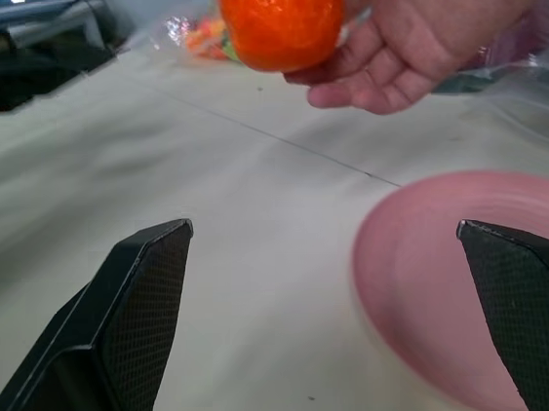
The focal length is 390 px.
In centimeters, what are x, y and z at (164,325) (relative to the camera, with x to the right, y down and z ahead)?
(-2.3, 2.5, 8.0)

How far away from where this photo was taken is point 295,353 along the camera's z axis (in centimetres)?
22.6

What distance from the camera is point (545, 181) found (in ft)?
0.94

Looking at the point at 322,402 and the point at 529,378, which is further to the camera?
the point at 322,402

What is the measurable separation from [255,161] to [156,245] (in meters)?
0.33

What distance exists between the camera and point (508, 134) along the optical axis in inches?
14.48

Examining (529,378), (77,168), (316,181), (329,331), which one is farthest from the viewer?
(77,168)

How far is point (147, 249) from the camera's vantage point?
0.249 feet

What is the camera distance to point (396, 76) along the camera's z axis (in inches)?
8.96

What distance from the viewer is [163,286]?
0.08 meters

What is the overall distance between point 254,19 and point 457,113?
302mm

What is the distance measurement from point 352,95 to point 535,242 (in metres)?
0.17

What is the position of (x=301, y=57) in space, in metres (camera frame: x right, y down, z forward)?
(0.014, -0.077, 0.199)

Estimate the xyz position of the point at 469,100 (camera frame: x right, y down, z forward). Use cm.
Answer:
(21.1, -11.4, 41.6)

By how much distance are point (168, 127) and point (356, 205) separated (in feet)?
0.92

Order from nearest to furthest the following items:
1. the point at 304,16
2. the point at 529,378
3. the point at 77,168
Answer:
the point at 529,378 → the point at 304,16 → the point at 77,168

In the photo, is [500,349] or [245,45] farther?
[245,45]

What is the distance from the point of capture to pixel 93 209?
14.58 inches

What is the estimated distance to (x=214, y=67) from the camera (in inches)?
24.54

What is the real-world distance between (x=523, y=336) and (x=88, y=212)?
37.0cm

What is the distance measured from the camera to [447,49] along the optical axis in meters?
0.20

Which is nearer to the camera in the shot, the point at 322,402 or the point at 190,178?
the point at 322,402

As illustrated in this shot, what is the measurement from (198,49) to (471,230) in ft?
2.09
